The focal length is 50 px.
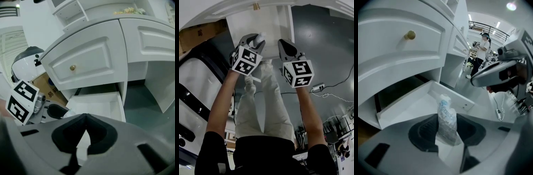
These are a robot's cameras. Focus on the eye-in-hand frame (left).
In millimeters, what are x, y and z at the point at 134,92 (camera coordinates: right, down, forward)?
(780, 80, 735)

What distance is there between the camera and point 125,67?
6.35 inches

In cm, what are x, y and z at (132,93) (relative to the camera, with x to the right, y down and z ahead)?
(72.8, 10.1, 73.3)

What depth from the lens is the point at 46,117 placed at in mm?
112

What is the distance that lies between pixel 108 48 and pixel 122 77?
117 millimetres

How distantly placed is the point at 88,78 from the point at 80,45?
0.127m

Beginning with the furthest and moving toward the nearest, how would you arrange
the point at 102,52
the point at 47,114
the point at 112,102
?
the point at 112,102 → the point at 102,52 → the point at 47,114

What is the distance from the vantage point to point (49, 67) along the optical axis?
0.235m

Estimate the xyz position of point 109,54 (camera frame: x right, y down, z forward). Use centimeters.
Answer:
(7.3, -10.9, 15.4)

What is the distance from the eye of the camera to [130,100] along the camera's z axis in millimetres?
663

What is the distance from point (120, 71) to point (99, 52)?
100 millimetres

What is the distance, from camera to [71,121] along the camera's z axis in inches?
2.65

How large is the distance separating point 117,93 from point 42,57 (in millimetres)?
451

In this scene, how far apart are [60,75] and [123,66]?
0.911 ft

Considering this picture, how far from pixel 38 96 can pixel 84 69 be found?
17.9cm

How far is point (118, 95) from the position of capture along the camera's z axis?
0.275 meters

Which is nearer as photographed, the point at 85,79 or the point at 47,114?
the point at 47,114

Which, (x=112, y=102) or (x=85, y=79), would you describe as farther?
(x=112, y=102)

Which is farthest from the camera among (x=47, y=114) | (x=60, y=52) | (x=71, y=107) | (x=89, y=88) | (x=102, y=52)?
(x=89, y=88)

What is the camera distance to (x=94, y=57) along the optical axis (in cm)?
17.0

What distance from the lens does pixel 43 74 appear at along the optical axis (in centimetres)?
31.9

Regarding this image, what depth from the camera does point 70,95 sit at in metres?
0.428
